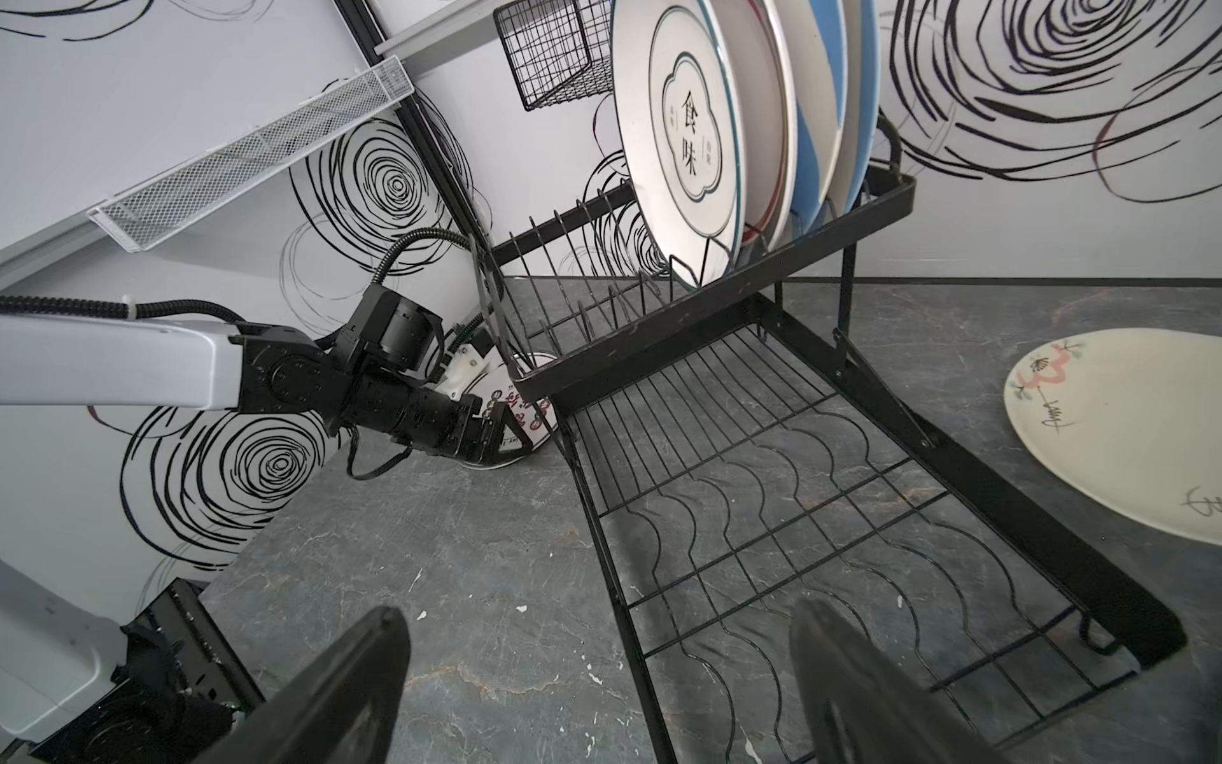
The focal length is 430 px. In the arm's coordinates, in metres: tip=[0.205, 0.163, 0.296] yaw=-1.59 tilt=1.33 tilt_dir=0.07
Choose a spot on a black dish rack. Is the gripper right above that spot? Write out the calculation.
Black dish rack: pixel (770, 484)
Where the gripper would land: below the picture
Gap right in the picture ≈ 0.074 m
Gap up in the picture ≈ 0.197 m
Picture right, in the arm's axes = (cos(yaw), sin(yaw)) = (cos(-1.59), sin(-1.59)) = (-0.019, -1.000)
Picture up, in the arm's axes = (-sin(yaw), cos(yaw)) = (1.000, -0.019)
Move = gap right * picture right + gap up * picture up = 0.074 * (-0.019, -1.000) + 0.197 * (1.000, -0.019) = (0.196, -0.078) m
Target = tip + move = (0.205, 0.163) + (0.196, -0.078) = (0.401, 0.085) m
Length of the move = sqrt(0.196^2 + (-0.078)^2) = 0.211 m
Lined up (within 0.02 m)? 0.211 >= 0.02, so no
